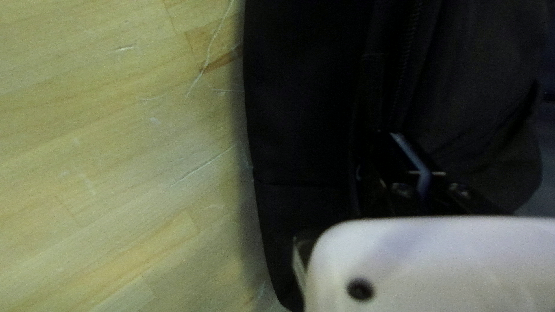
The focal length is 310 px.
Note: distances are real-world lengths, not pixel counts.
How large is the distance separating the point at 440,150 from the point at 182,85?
0.576 ft

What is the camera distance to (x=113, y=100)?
17.7cm

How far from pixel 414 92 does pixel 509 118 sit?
161mm

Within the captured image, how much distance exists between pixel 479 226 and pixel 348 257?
37 mm

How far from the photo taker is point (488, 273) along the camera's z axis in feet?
0.217

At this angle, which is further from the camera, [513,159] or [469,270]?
[513,159]

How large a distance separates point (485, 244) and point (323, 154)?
0.133 meters

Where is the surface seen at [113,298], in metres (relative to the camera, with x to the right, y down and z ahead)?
(-0.113, 0.104, 0.214)

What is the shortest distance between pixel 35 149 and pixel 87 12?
0.077 metres

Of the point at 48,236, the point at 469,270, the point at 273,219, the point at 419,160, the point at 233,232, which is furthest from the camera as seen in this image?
the point at 233,232

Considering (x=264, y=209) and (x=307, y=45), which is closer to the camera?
(x=307, y=45)

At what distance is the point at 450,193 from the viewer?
112 millimetres

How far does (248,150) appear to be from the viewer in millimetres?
247

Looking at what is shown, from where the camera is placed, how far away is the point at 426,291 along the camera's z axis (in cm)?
6.3

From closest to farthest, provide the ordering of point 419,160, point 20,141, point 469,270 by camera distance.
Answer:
point 469,270, point 419,160, point 20,141

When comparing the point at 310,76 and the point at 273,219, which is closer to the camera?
the point at 310,76

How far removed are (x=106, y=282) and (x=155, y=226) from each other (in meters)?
0.047

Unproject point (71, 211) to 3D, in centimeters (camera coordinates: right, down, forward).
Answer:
(-12.1, 3.6, 18.1)

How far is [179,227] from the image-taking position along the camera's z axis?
22.9 centimetres

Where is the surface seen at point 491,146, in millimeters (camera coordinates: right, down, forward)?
(171, -4, 239)

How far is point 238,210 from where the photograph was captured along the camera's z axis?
26.0 centimetres

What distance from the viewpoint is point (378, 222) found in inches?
3.14

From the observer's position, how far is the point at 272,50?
0.621 feet
